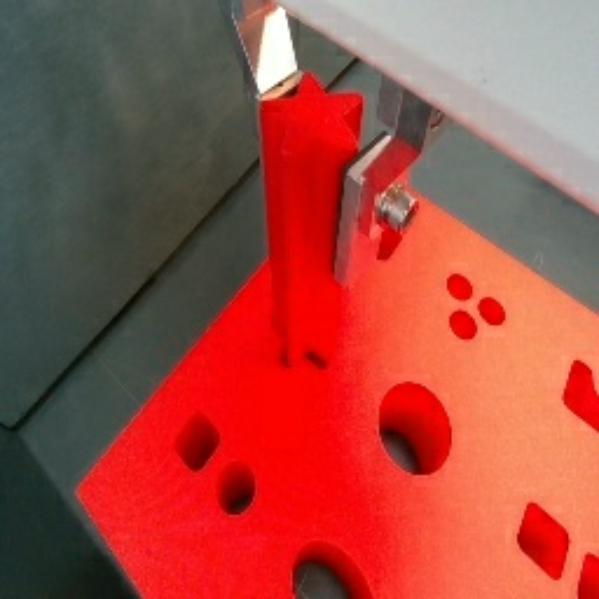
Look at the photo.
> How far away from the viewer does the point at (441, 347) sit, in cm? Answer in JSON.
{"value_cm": 19.4}
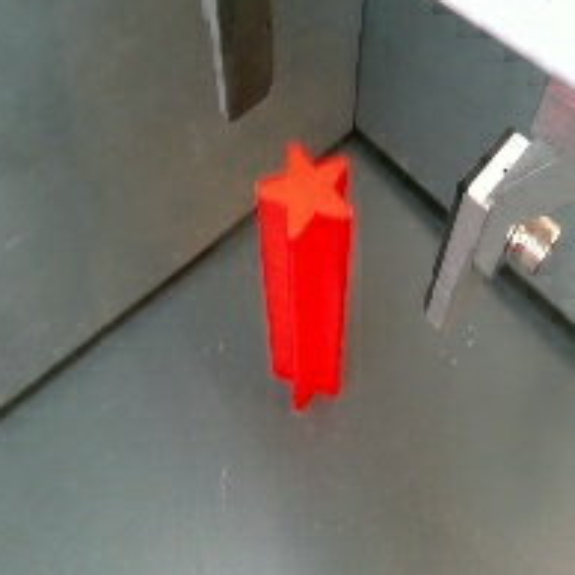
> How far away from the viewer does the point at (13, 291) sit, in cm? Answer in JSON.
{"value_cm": 23.2}
